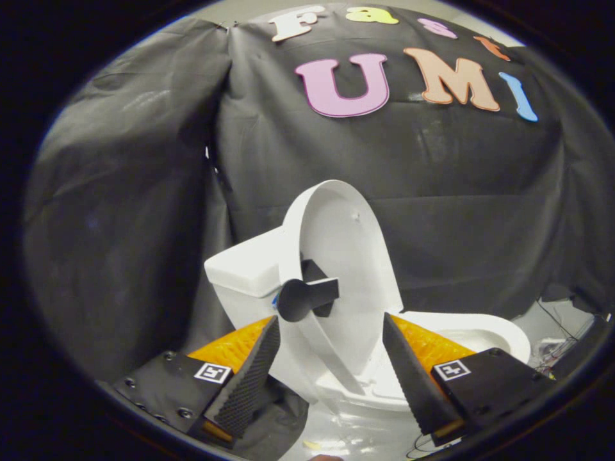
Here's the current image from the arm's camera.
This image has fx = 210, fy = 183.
- From the camera's point of view, is the spot at [302, 103] or the spot at [167, 174] farther away?
- The spot at [302, 103]
- distance from camera to the spot at [348, 207] in mm? Roughly is fine. Spell it out.
- Four hundred thirty-eight millimetres
- Please determine how far apart the spot at [302, 103] and the spot at [378, 104] are. Give it in mm. Roughly is fine. Spell it out.
- Two hundred fifty-one millimetres
